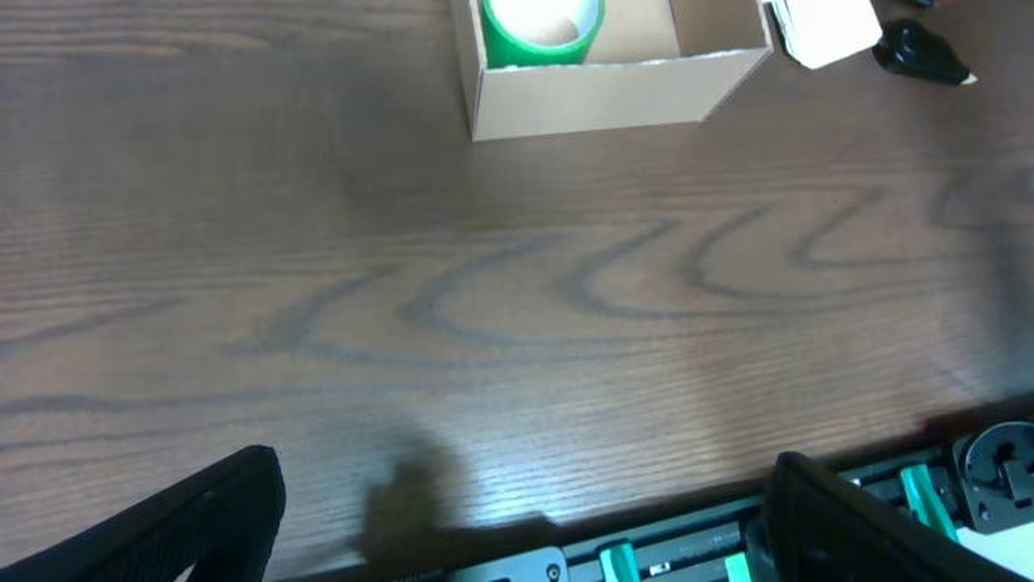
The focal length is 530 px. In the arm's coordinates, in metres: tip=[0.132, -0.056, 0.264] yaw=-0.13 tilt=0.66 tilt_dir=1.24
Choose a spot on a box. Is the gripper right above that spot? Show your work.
Box: pixel (601, 91)
Where the gripper would land: (458, 412)
Error right in the picture ≈ 0.084 m
Error up in the picture ≈ 0.210 m
Picture right, in the arm's axes = (cos(yaw), sin(yaw)) = (cos(-0.13), sin(-0.13)) = (0.992, -0.130)
Picture up, in the arm's axes = (-sin(yaw), cos(yaw)) = (0.130, 0.992)
Move = error right × picture right + error up × picture up = 0.084 × (0.992, -0.130) + 0.210 × (0.130, 0.992) = (0.111, 0.197) m
Target = tip + move = (0.132, -0.056) + (0.111, 0.197) = (0.243, 0.141) m
Distance to move = √(0.111² + 0.197²) = 0.226 m
Lined up (within 0.02 m)? 0.226 ≥ 0.02, so no
